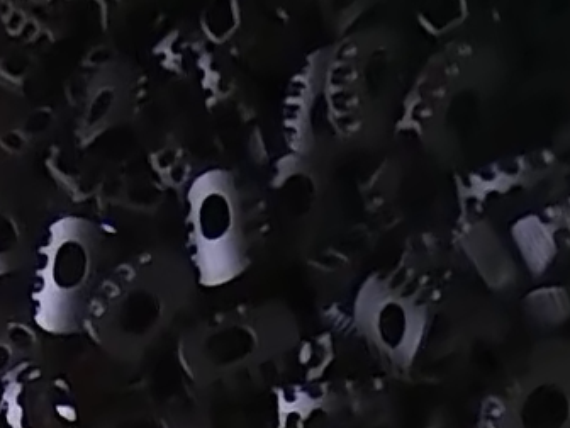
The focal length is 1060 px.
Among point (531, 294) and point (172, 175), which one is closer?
point (531, 294)

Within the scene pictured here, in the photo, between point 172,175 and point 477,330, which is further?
point 172,175

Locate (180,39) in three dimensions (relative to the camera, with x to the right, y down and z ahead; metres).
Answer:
(-0.021, -0.034, 0.209)

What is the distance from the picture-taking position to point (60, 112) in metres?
0.212

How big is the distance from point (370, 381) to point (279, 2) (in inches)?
2.96

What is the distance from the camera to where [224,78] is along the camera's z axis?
0.196m

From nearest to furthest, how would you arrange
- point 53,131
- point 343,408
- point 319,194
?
point 343,408, point 319,194, point 53,131

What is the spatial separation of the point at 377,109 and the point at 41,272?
67 millimetres

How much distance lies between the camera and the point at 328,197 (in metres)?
0.189

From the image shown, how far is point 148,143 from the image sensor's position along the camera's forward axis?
197 millimetres

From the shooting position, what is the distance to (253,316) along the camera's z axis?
18.2cm

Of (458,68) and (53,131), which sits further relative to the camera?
(53,131)

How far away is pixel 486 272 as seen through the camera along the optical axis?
0.174m

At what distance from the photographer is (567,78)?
188mm

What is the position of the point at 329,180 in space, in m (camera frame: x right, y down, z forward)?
(0.008, -0.006, 0.189)

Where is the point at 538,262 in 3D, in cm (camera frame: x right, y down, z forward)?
(4.0, 0.8, 17.0)

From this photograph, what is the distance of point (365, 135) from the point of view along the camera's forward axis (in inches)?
7.28

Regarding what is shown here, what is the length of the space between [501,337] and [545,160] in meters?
0.029

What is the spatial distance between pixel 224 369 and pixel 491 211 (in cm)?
5.1

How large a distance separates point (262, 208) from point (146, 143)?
1.07 inches

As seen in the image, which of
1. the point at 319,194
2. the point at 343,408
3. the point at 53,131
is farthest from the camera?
the point at 53,131

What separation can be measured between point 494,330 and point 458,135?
0.110ft

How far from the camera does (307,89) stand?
19.5 cm
